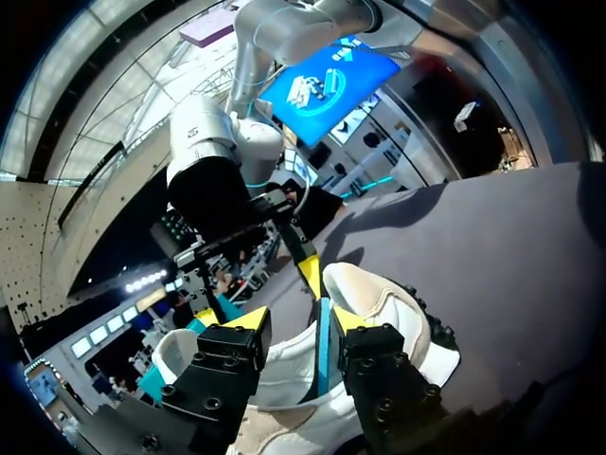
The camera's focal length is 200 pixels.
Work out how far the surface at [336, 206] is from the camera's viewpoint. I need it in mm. roughly 1388 mm
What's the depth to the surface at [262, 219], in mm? roughly 192 mm
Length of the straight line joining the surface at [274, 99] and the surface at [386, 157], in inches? roughly 100.1 in
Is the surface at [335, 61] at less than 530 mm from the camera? no
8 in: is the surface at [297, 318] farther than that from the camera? yes
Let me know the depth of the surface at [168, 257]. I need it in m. roughly 4.816 m
